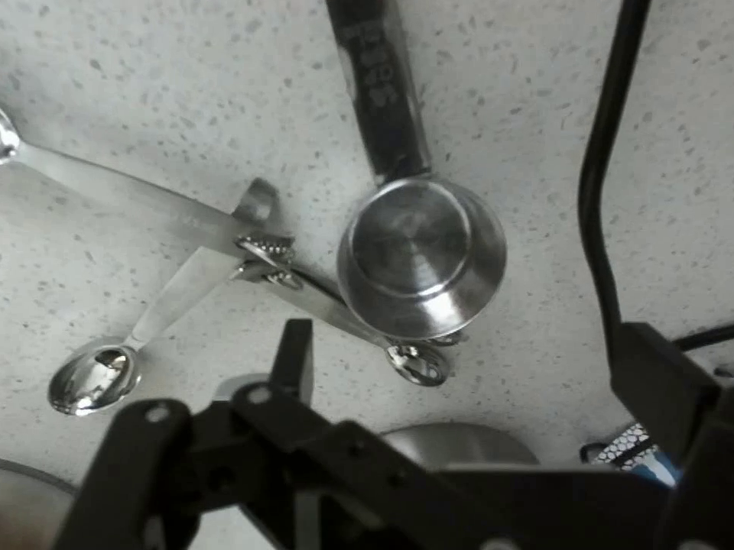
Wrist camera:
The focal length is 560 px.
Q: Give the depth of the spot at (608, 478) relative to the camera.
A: 95 mm
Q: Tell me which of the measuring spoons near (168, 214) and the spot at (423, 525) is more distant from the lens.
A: The measuring spoons near (168, 214)
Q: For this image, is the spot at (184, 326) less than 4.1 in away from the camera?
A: No
